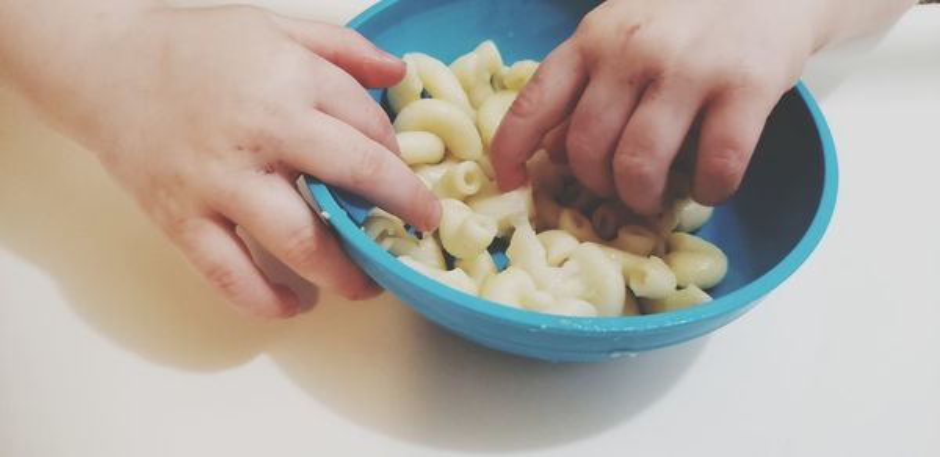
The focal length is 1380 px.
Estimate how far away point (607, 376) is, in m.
0.346
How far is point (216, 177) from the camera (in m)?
0.324
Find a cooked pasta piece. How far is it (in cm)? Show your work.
Location: (442, 125)
Edge pixels: (404, 107), (481, 146)
Size in pixels = √((481 - 404)² + (146 - 107)²) = 86 px
Real size ≈ 2.3 cm
Depth = focal length × real size / size in pixels = 1380 × 2.3 / 86 = 36.9 cm
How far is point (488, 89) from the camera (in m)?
0.387
